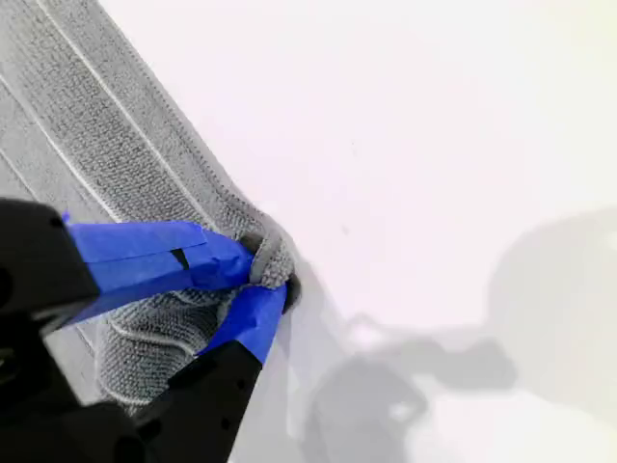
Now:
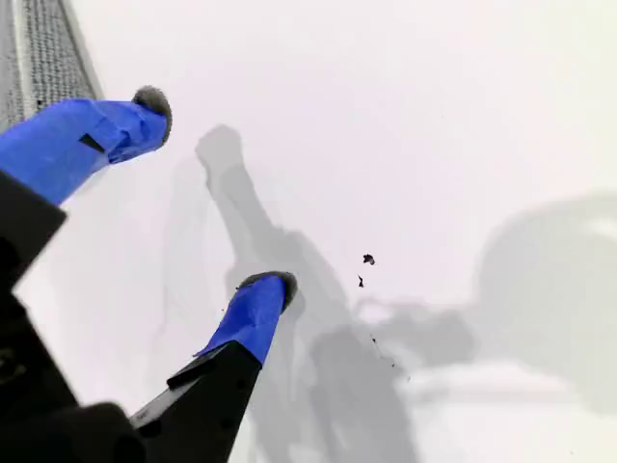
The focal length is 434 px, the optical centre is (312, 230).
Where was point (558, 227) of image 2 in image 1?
out of view
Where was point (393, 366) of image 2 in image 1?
out of view
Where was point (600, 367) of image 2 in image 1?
out of view
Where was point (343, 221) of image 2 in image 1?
out of view
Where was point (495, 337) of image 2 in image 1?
out of view
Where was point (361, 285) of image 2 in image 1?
out of view
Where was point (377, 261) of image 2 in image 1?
out of view
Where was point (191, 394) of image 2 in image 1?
on the gripper
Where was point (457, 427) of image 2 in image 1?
out of view
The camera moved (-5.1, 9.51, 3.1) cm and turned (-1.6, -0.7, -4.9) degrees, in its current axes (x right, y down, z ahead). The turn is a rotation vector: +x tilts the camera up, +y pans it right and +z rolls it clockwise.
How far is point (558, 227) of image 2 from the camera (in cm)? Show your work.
Same point in image 1: out of view, so can't triangulate
Estimated depth: about 12.1 cm
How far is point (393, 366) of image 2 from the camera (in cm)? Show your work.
Same point in image 1: out of view, so can't triangulate
Estimated depth: about 15.2 cm
